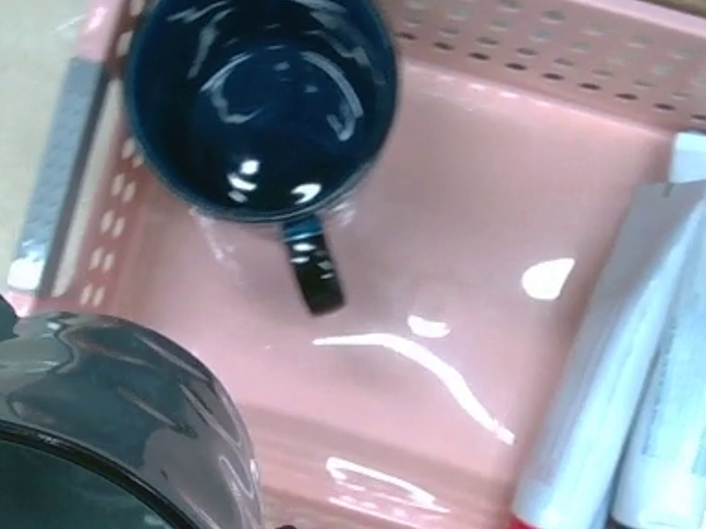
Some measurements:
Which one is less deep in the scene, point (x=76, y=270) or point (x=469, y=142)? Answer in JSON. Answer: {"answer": "point (x=76, y=270)"}
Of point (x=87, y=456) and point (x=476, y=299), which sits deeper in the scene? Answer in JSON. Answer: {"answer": "point (x=476, y=299)"}
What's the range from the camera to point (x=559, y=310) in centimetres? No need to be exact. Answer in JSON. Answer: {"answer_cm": 34}
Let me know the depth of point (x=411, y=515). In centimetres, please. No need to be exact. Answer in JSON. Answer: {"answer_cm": 34}
